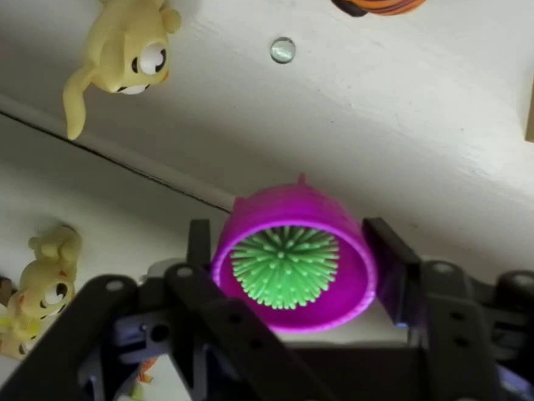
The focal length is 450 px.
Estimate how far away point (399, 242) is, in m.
0.141
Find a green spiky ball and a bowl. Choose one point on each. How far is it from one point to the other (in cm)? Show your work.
Green spiky ball: at (284, 267), depth ≈ 16.3 cm
Bowl: at (293, 205), depth ≈ 15.3 cm
Gap in the image plane ≈ 2.3 cm
Depth gap = 16.3 - 15.3 = 1.0 cm
Distance = sqrt(gap in the image plane^2 + depth gap^2) = sqrt(2.3^2 + 1.0^2) = 2.5 cm
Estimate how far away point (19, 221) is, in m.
0.500
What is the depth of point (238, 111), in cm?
37.7
